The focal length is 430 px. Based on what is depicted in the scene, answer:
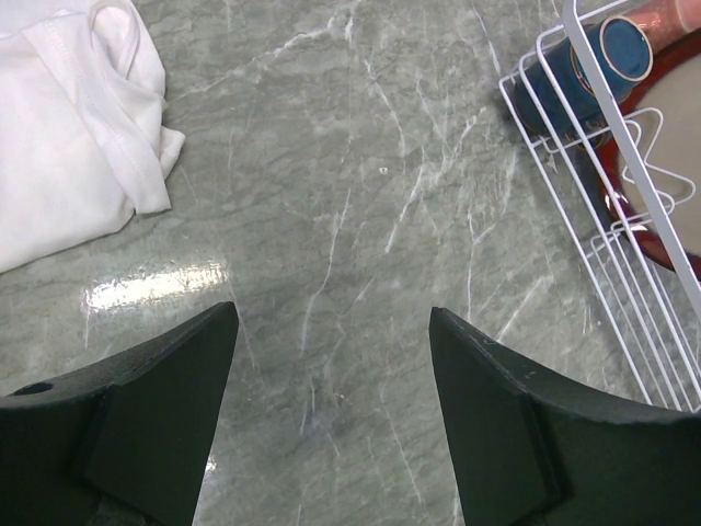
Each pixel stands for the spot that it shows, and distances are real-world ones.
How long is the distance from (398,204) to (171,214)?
0.565 ft

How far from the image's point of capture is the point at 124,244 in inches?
11.08

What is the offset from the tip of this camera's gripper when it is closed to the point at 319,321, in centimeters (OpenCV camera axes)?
(-1.6, 2.4, 17.0)

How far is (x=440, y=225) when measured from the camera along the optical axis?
361 mm

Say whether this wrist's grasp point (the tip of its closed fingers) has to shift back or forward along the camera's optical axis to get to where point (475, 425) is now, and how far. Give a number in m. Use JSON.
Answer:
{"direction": "back", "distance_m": 0.052}

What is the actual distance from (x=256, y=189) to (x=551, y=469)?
28.3 centimetres

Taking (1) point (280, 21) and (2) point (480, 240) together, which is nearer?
(1) point (280, 21)

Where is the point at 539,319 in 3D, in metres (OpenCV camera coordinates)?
(0.172, 0.048, 0.386)

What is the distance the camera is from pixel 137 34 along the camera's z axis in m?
0.286

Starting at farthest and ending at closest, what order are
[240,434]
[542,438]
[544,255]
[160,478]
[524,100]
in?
[544,255] > [524,100] > [240,434] > [160,478] > [542,438]

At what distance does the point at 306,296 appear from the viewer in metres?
0.318

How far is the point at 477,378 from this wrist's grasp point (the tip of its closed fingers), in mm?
64

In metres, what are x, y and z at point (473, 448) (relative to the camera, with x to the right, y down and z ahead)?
(0.029, 0.043, 0.100)

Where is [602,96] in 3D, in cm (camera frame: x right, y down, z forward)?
(16.6, -11.0, 27.7)

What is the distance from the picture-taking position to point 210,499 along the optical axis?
11.19 inches

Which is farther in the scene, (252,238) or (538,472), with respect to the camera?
(252,238)

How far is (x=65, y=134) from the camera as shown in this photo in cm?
26.5

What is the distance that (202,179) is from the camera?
302 mm

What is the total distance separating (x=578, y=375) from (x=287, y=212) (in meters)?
0.305

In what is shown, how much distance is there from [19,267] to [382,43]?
31.4 centimetres

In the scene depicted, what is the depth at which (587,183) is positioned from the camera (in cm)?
41.6

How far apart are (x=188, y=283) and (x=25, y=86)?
15.4 cm

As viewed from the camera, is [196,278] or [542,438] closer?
[542,438]

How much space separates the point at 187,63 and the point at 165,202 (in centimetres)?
10.6

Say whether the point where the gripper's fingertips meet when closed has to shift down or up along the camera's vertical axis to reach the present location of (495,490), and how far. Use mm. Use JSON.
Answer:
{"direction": "down", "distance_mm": 27}

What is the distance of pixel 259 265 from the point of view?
0.309 metres

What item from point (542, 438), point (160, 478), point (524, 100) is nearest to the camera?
point (542, 438)
